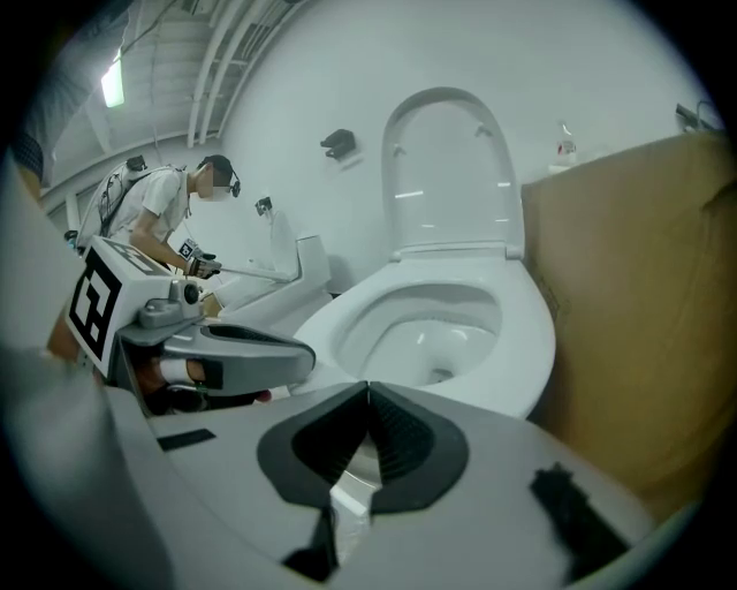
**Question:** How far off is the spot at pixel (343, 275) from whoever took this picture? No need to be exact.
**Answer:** Approx. 1311 mm.

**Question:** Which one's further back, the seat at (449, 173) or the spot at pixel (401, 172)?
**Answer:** The spot at pixel (401, 172).

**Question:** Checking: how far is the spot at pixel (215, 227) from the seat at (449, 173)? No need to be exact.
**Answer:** Approx. 2770 mm.

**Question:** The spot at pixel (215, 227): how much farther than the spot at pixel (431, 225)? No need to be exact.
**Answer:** Approx. 1324 mm.

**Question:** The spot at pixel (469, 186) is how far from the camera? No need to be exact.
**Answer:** Approx. 392 mm.

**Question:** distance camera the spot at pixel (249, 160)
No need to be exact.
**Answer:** Approx. 1359 mm.

